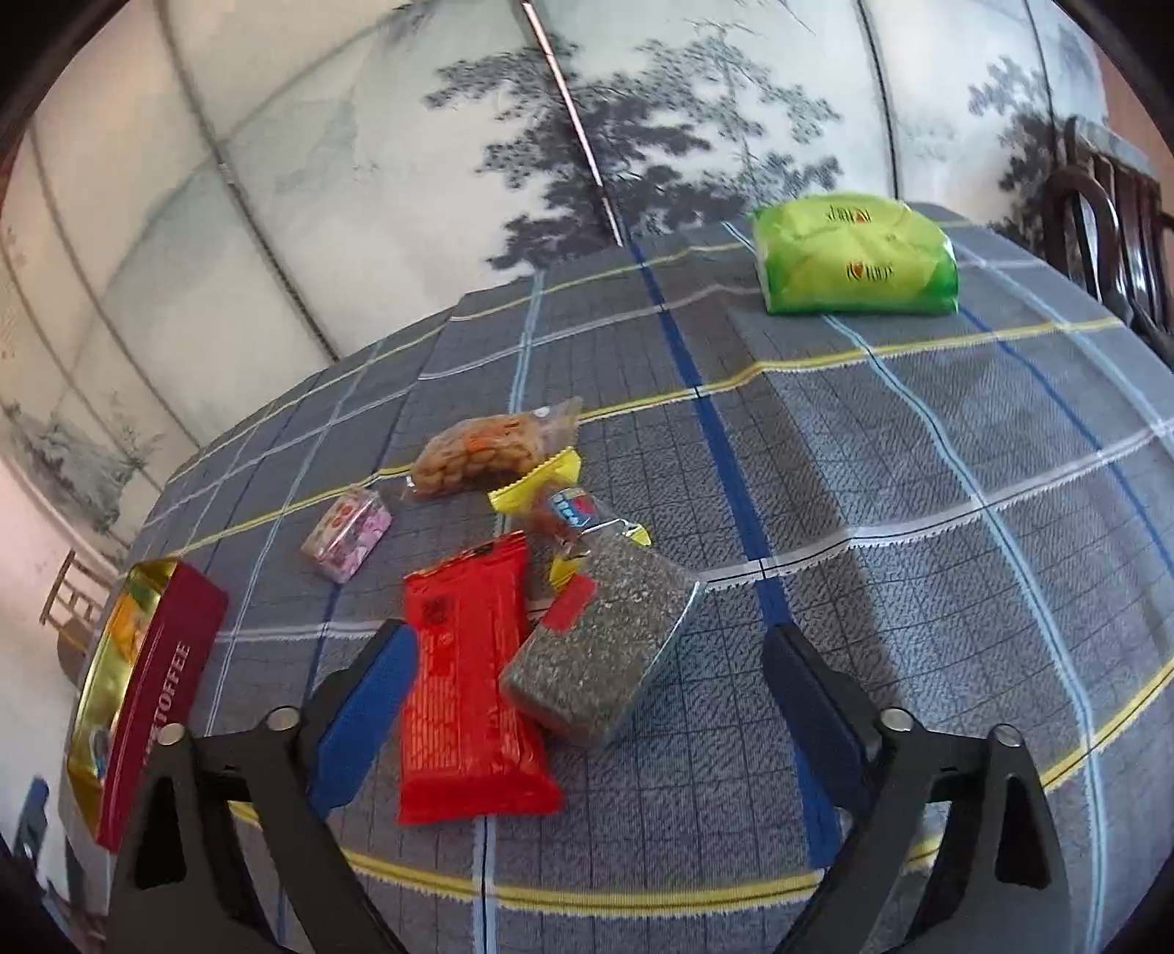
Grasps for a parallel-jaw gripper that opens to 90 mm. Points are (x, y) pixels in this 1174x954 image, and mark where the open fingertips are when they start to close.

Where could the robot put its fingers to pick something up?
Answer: [[533, 760], [677, 553]]

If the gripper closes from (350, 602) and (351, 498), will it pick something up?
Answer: Yes

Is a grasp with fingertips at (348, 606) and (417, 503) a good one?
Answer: No

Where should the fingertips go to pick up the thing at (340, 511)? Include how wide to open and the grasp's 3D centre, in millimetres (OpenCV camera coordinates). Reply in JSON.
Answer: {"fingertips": [[321, 589], [387, 495]], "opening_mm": 67, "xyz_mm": [-133, 25, 230]}

